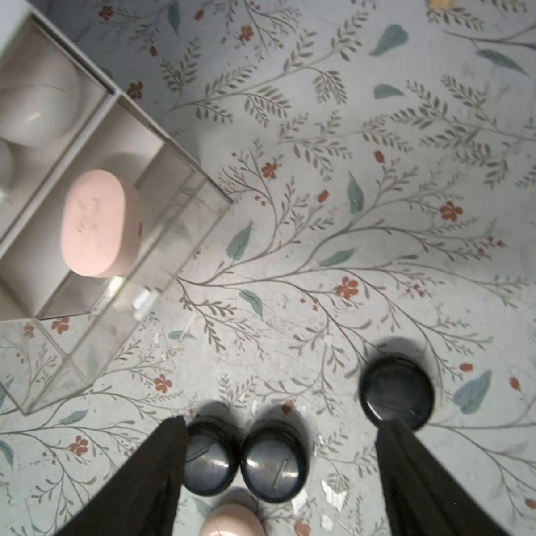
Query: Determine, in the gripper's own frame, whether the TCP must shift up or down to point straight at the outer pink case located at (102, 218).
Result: up
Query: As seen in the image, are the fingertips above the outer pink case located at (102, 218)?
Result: no
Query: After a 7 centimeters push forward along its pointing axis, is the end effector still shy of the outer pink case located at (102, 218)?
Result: yes
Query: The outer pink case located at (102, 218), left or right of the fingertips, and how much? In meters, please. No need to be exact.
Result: left 0.11 meters
